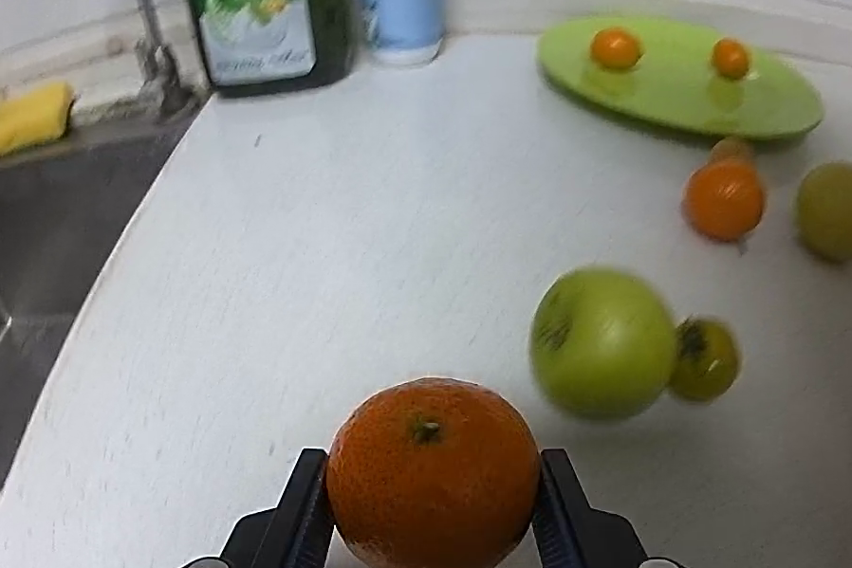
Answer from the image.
If you stuck a marker halfway between the brown round fruit at (435, 461) and the green apple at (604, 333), which side of the marker would the brown round fruit at (435, 461) be on, left or right?
A. right B. left
B.
Does `assert z(the brown round fruit at (435, 461)) <= z(the green apple)` pass, with z the distance along the camera's optical axis?
A. no B. yes
B.
If a reach ended at the brown round fruit at (435, 461) instead of the green apple, which way must the arm go to fix it, right or left?
A. right B. left
A.
If you pan a magnifier upward starting at the photo's bottom edge, which of the green apple or the brown round fruit at (435, 461) does it pass over first?
A. the brown round fruit B. the green apple
A.
Suppose the brown round fruit at (435, 461) and the green apple traded spots. Would the brown round fruit at (435, 461) then be nearer the camera than the green apple?
A. yes B. no
B.
